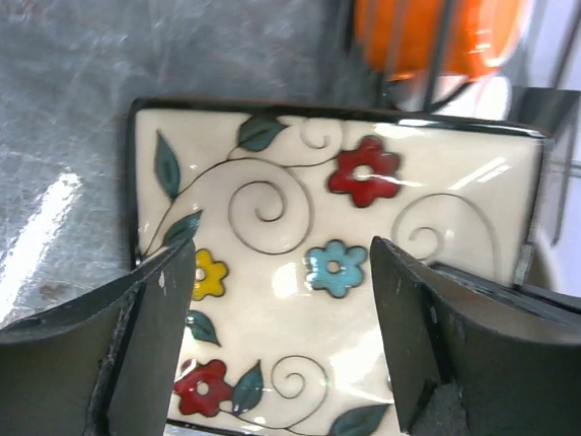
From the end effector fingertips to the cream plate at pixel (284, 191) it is 6.8 centimetres.
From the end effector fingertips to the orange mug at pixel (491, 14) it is 19.9 centimetres.
